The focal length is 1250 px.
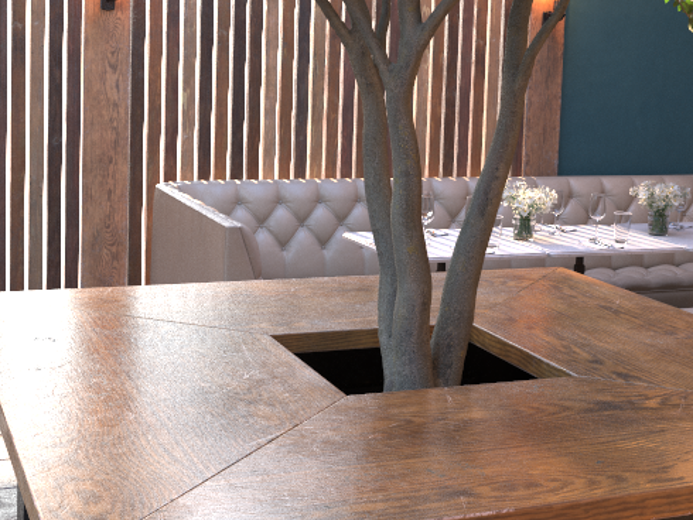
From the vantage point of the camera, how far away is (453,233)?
21.8 feet

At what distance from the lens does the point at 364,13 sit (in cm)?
277

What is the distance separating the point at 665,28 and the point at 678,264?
1.57 metres

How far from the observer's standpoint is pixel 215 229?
5.62m

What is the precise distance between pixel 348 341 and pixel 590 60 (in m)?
5.43

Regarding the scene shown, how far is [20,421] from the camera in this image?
2.26 meters

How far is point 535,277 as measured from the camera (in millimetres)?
3719

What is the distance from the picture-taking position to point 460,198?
7521 millimetres

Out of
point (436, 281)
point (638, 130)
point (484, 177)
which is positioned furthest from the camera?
point (638, 130)

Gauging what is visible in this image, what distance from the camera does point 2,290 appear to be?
22.7 ft

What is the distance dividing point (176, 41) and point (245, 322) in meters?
4.24

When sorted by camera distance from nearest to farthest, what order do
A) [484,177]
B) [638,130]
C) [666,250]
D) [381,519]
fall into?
[381,519] < [484,177] < [666,250] < [638,130]

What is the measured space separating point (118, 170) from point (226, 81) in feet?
2.60

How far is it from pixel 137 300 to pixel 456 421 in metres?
1.22

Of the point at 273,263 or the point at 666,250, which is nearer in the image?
the point at 666,250

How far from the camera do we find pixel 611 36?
26.3 feet

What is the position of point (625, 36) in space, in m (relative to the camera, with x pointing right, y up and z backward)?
(1.84, 1.47, -8.05)

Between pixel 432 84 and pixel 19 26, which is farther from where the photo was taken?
pixel 432 84

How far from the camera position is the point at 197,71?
281 inches

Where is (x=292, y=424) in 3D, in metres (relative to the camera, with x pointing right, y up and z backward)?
(-0.10, -0.29, -2.27)

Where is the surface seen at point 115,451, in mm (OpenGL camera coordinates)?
(-378, -312, -2114)

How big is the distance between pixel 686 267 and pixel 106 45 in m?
3.87

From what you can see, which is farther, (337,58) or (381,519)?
(337,58)
